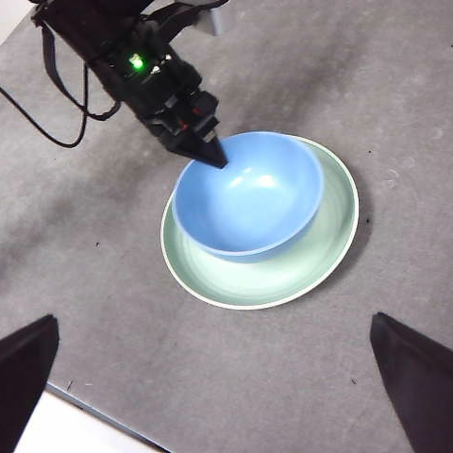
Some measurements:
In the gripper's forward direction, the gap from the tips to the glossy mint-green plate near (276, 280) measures 25.0 cm.
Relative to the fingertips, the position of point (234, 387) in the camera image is lower.
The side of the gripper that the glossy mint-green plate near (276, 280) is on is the right.
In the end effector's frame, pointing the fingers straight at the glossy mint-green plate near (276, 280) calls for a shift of 5.9 cm right and 12.2 cm down.
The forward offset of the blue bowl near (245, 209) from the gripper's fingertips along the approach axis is 31.3 cm.
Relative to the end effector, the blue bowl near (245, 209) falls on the right.
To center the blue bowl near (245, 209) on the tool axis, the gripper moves 3.3 cm right and 7.3 cm down.
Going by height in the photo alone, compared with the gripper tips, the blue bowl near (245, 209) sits higher.
